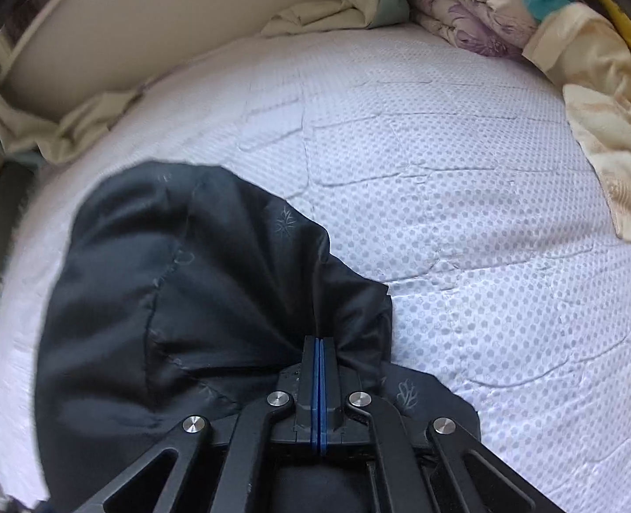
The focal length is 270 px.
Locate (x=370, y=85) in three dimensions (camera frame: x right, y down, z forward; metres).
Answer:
(0.058, -0.188, 0.251)

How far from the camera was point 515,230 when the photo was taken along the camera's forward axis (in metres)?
0.14

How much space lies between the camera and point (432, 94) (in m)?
0.22

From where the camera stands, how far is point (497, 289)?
0.424ft

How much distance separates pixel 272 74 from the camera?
13.16 inches

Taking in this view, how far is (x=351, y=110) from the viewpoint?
0.23 m

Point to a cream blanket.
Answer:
(608, 132)

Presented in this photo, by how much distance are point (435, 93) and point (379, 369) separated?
26.3 cm

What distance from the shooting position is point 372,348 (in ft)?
0.38

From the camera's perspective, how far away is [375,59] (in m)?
0.29

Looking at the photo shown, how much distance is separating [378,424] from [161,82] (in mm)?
803

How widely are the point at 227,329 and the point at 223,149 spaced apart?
0.21m

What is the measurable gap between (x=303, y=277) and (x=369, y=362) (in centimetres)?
4.8

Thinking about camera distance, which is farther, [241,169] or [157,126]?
[157,126]

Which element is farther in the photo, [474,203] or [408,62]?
[408,62]

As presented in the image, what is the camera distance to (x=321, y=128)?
22.8 centimetres

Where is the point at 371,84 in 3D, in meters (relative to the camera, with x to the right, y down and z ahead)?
(0.061, -0.191, 0.252)

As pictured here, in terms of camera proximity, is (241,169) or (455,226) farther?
(241,169)

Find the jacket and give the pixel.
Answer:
[168, 308]
